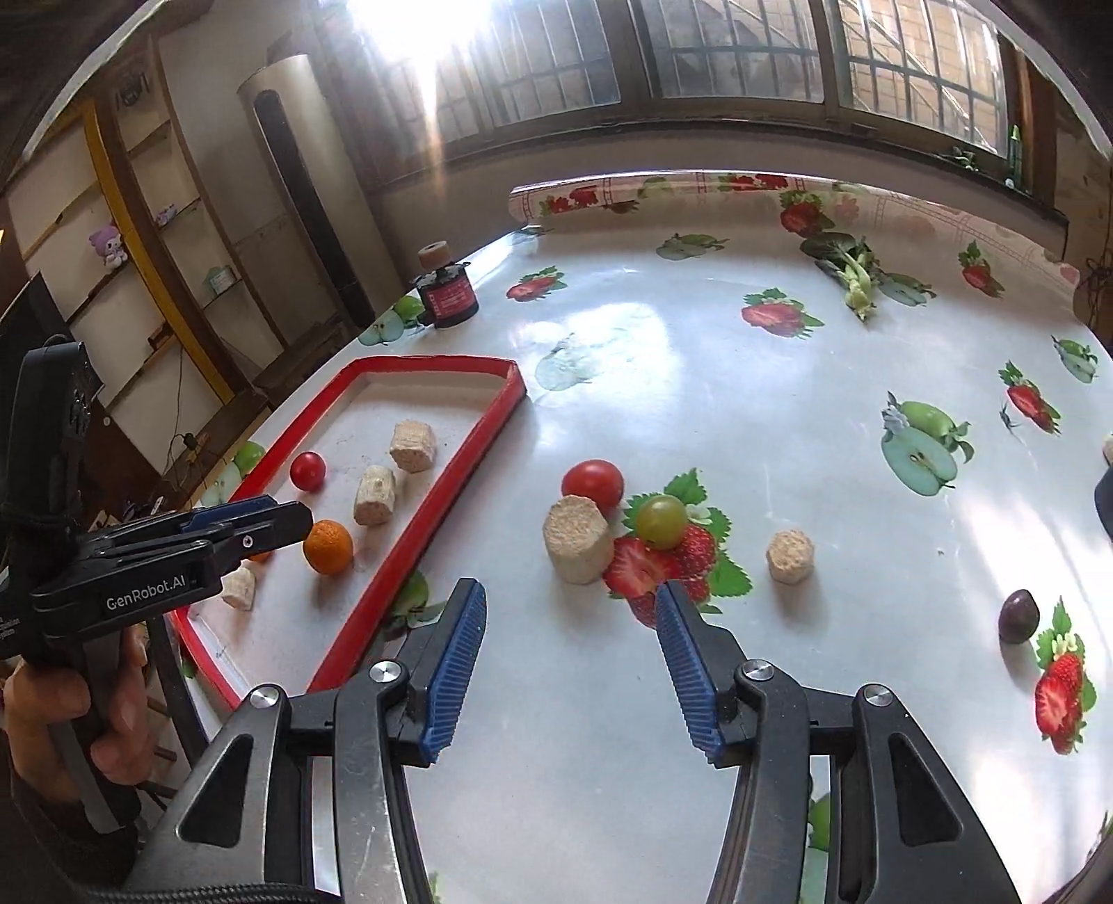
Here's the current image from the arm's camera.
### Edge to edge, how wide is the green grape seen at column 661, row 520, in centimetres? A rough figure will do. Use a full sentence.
The real-world width of the green grape seen at column 661, row 520 is close to 3 cm.

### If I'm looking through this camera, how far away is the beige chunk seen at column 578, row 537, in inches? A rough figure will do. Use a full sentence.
In camera coordinates, the beige chunk seen at column 578, row 537 has a depth of 8 in.

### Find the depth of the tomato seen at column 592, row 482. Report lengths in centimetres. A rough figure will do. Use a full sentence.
Seen from the camera, the tomato seen at column 592, row 482 lies at a depth of 22 cm.

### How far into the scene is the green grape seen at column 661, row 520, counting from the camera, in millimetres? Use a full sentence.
The green grape seen at column 661, row 520 appears at a camera distance of 204 mm.

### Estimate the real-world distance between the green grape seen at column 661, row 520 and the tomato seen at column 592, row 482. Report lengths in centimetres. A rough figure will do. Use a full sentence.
A straight line from the green grape seen at column 661, row 520 to the tomato seen at column 592, row 482 would be 4 cm long.

